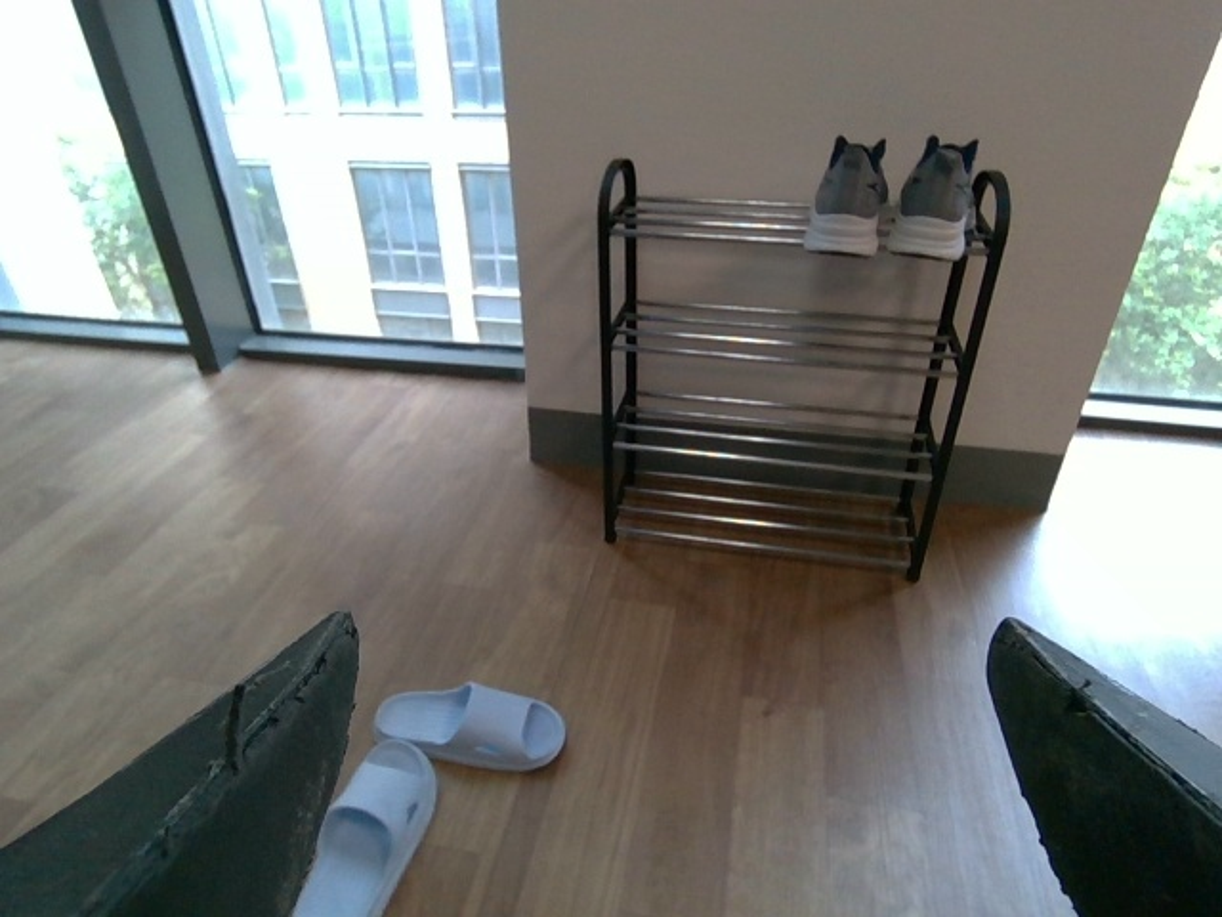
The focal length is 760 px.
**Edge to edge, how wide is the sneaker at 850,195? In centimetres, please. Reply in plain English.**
About 6.8 cm across.

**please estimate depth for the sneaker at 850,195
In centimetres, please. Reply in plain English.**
Somewhere near 77.2 cm.

